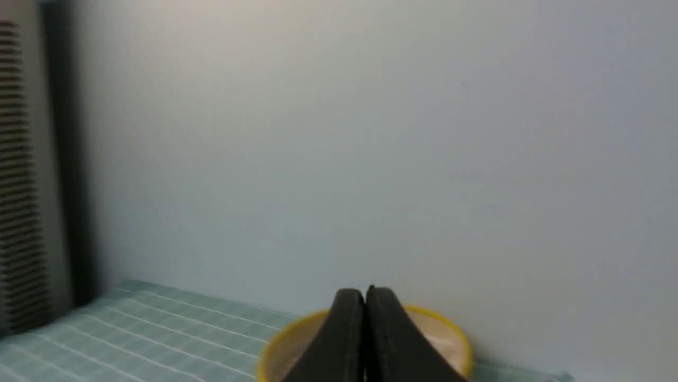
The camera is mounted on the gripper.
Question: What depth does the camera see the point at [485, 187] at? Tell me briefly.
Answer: Maybe 61.9 cm.

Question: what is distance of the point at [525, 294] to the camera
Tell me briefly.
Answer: Somewhere near 62.5 cm.

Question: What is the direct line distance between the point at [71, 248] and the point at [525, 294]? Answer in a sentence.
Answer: My estimate is 105.4 cm.

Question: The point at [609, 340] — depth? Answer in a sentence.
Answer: That's 58.4 cm.

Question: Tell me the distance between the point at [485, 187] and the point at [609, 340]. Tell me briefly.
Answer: Approximately 23.5 cm.

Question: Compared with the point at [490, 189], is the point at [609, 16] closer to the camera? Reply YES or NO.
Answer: YES

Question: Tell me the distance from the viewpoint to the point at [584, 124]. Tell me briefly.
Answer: Somewhere near 54.5 cm.

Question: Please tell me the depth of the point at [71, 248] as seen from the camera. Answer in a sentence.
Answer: That's 117.1 cm.

